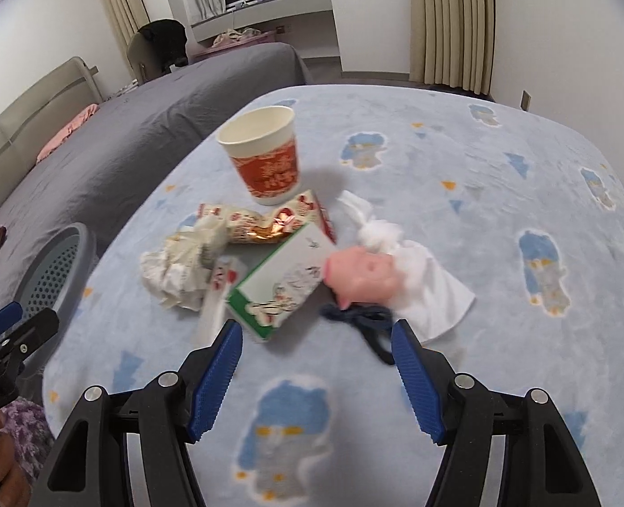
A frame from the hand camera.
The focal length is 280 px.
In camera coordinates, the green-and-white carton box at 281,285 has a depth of 173 millimetres.
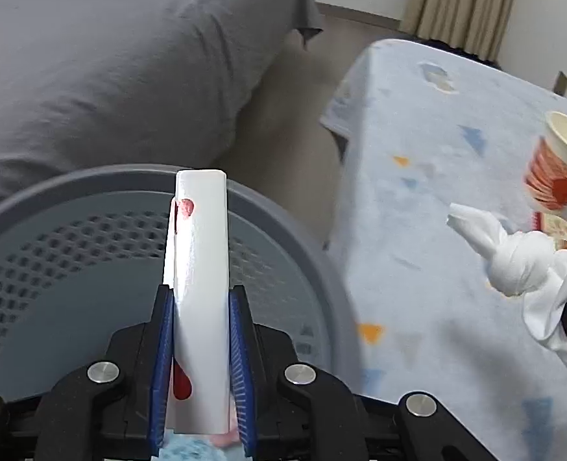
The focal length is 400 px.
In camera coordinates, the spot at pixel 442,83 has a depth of 476 millimetres.
